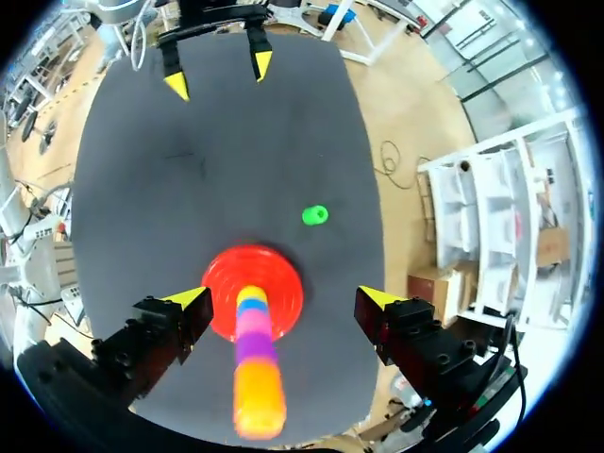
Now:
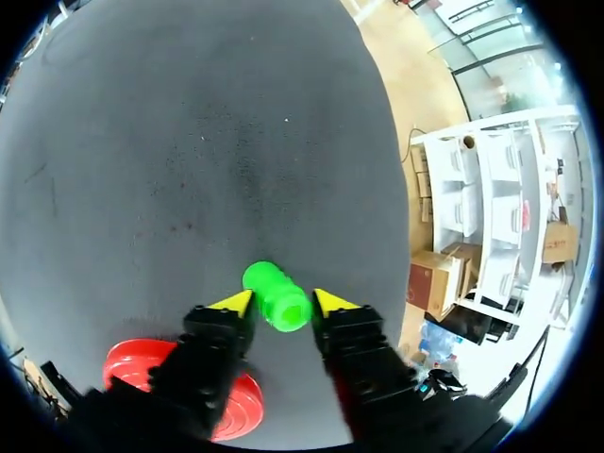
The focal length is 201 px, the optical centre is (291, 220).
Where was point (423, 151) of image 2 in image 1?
[427, 177]
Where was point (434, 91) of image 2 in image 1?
[441, 121]
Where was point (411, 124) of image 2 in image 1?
[418, 153]
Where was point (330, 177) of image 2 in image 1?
[340, 180]
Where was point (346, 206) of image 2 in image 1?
[347, 192]
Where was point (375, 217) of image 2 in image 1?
[360, 199]
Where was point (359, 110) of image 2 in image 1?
[354, 152]
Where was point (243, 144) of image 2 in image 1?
[308, 165]
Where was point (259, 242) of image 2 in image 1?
[312, 202]
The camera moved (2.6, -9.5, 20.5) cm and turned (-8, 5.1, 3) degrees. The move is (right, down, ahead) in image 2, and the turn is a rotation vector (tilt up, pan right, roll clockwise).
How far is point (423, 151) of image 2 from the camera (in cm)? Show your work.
In image 1: (427, 177)
Lens distortion: too large to triangulate
Depth by eye ≈ 111.9 cm
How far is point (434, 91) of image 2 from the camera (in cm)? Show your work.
In image 1: (441, 121)
Lens distortion: too large to triangulate
Depth by eye ≈ 123.9 cm
